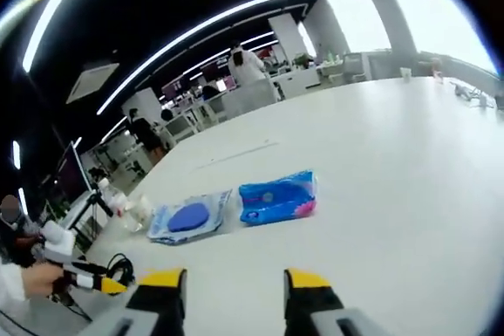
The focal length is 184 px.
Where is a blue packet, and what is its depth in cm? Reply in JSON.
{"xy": [277, 198], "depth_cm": 30.7}
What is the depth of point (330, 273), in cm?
17.6
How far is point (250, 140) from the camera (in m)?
0.636
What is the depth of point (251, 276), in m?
0.224
